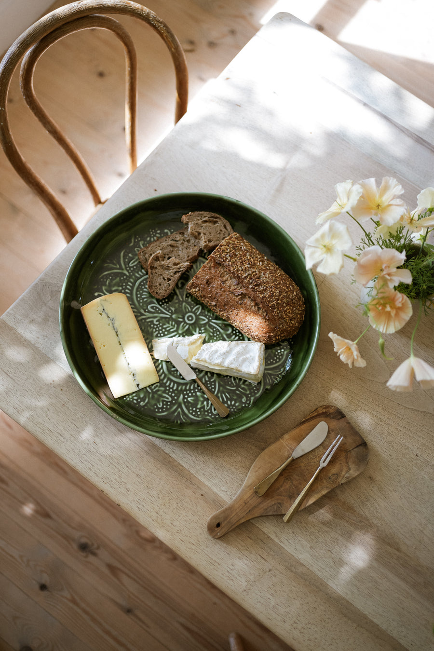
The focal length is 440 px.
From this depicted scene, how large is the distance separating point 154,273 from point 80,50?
5.50 feet

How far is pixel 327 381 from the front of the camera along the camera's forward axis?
36.6 inches

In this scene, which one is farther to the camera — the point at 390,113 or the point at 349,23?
the point at 349,23

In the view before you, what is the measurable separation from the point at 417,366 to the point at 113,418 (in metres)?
0.60

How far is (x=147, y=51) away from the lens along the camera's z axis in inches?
80.2

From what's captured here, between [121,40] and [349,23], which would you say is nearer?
[121,40]

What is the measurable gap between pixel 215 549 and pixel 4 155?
1.84 m

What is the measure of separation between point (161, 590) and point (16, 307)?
1197mm

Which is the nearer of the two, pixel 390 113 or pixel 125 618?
pixel 390 113

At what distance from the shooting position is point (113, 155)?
75.9 inches

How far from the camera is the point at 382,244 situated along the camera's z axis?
0.76 meters

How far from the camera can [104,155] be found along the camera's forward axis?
1927 millimetres

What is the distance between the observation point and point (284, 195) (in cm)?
102

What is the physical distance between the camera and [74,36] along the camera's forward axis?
2.05 m

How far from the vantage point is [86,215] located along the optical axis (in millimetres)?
1845

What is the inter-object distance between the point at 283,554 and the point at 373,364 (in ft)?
1.40

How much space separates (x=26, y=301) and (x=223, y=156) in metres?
0.56

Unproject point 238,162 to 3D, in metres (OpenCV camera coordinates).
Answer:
(0.05, -0.38, 1.03)

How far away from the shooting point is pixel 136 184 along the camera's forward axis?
1008mm

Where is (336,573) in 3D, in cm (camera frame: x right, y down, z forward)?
(23, 48, 85)

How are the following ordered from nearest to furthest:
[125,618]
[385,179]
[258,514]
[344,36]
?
[385,179] → [258,514] → [125,618] → [344,36]

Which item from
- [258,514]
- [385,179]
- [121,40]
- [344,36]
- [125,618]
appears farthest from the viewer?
[344,36]

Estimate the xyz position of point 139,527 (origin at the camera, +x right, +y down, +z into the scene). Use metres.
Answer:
(-0.29, 0.75, 1.61)
